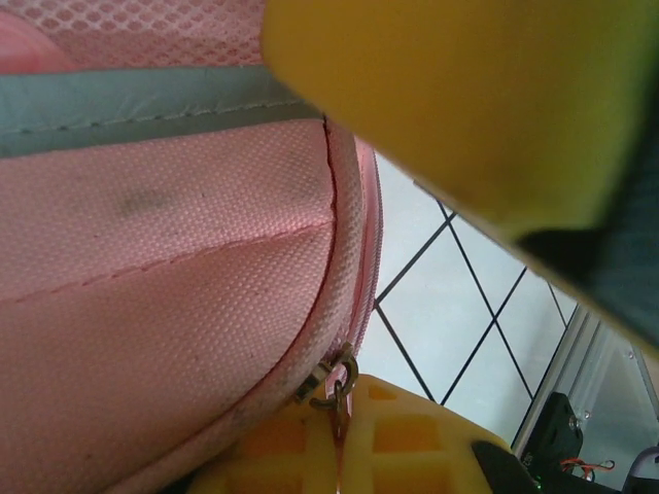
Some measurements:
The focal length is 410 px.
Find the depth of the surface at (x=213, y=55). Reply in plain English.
The surface at (x=213, y=55) lies at roughly 0.083 m from the camera.
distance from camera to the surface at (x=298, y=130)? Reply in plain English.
The surface at (x=298, y=130) lies at roughly 0.079 m from the camera.
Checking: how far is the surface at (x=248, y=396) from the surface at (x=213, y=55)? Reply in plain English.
A string stretched from the surface at (x=248, y=396) to the surface at (x=213, y=55) would measure 0.067 m.
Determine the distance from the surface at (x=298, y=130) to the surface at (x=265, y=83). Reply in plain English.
Straight-line distance, the surface at (x=298, y=130) to the surface at (x=265, y=83): 0.012 m.
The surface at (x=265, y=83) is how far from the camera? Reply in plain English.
Along the camera's viewing axis, the surface at (x=265, y=83) is 0.082 m out.
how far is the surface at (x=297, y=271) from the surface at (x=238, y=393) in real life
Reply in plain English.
The straight-line distance between the surface at (x=238, y=393) and the surface at (x=297, y=271) is 0.023 m.
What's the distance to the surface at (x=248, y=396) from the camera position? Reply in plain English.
From the look of it, the surface at (x=248, y=396) is 0.063 m from the camera.
